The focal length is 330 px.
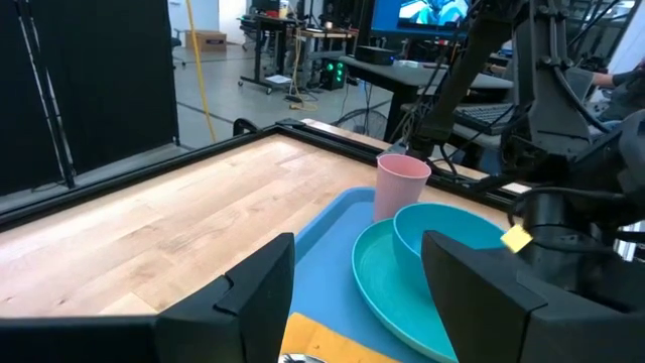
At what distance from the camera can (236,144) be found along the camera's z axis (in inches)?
29.65

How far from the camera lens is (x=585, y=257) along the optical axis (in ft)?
0.81

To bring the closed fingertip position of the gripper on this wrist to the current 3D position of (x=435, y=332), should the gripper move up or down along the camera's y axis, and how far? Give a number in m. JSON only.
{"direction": "down", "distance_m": 0.142}

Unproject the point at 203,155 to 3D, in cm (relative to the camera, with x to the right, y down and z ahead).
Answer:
(-25.3, -6.1, 67.6)

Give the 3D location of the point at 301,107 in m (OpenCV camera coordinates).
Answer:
(-0.302, -1.004, 4.213)

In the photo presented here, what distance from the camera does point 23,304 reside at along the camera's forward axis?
33.1cm

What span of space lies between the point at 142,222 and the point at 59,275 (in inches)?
4.76

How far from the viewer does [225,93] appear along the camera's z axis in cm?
428.5

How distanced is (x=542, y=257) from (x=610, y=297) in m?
0.05

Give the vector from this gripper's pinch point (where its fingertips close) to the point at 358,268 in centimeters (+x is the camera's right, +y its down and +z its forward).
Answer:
(3.1, 8.6, 30.1)

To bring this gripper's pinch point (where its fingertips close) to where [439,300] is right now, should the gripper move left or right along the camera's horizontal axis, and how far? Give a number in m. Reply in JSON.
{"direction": "right", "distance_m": 0.023}

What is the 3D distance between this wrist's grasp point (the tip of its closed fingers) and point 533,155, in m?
0.27

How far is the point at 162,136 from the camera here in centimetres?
267.3

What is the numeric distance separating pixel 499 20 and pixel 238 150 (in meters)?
0.55

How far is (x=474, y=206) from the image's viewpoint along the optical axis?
0.66 metres

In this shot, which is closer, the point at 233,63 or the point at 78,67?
the point at 78,67

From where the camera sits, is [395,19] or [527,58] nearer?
[527,58]

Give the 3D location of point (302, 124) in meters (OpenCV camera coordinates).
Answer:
(-0.063, -0.170, 0.912)

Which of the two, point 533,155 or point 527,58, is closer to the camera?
point 533,155

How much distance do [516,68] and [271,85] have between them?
15.354 ft

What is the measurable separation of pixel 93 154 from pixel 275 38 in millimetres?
3377

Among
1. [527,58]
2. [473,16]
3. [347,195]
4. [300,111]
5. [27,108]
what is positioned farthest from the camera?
[300,111]

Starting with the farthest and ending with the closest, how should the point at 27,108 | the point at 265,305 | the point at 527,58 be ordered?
the point at 27,108 → the point at 527,58 → the point at 265,305

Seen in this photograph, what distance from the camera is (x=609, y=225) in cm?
25.2

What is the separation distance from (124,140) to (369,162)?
89.41 inches

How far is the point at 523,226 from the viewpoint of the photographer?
29.3 cm

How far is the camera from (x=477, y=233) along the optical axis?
0.43 m
